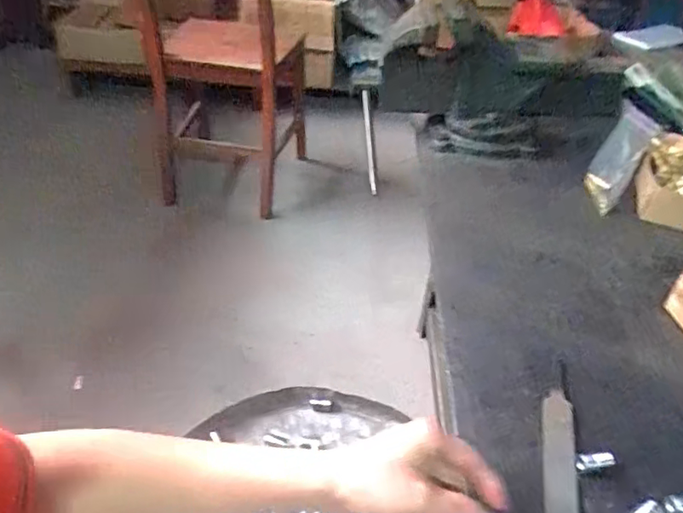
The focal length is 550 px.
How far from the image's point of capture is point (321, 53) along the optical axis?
2.207 meters

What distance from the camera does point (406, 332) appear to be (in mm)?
1383

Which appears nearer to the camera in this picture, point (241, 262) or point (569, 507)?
point (569, 507)

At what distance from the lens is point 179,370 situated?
137.1 centimetres

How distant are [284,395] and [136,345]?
75.9 cm

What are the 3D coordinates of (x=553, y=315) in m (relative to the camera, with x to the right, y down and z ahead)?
(0.238, 0.067, 0.620)

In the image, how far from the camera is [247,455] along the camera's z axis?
37.5 centimetres

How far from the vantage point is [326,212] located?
1688mm

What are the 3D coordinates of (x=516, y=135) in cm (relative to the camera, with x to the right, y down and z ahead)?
(27.9, -19.3, 87.8)

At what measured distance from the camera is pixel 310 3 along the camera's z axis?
6.833 ft

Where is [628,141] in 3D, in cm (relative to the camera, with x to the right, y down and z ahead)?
(40.5, -16.1, 77.7)

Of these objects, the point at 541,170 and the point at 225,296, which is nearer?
the point at 541,170

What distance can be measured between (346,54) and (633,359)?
1.909 meters

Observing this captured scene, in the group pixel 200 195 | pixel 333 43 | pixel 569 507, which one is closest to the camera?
pixel 569 507

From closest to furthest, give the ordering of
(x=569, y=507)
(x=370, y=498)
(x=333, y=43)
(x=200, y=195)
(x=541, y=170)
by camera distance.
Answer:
(x=370, y=498) → (x=569, y=507) → (x=541, y=170) → (x=200, y=195) → (x=333, y=43)

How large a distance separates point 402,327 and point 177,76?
1.168 m

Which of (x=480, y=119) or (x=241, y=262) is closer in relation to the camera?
(x=480, y=119)

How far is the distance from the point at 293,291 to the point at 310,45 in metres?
1.134

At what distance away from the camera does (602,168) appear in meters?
0.795

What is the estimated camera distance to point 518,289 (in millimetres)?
649

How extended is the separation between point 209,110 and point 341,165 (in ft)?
1.800

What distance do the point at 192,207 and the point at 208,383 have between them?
48.4cm

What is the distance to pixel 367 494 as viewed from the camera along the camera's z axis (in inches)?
14.25
